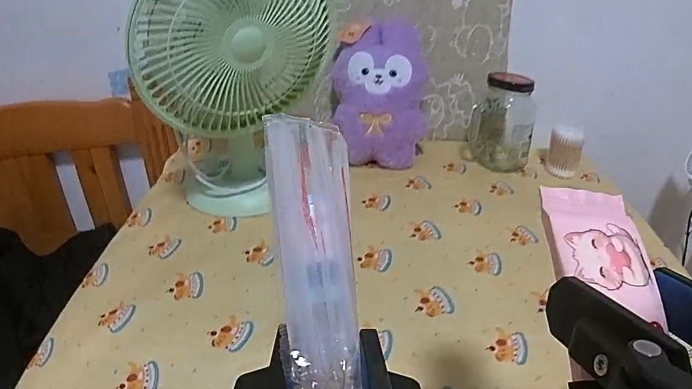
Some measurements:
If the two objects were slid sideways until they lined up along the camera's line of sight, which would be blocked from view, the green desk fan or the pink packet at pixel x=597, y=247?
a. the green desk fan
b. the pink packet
a
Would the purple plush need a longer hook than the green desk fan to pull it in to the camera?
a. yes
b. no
a
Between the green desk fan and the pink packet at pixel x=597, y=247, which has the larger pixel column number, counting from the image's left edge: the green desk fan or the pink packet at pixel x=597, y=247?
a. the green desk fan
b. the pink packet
b
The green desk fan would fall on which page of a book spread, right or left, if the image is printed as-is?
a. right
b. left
b
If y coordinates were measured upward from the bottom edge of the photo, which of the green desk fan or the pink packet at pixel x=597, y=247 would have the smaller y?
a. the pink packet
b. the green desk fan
a
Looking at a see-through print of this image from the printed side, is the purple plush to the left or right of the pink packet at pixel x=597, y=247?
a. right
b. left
b
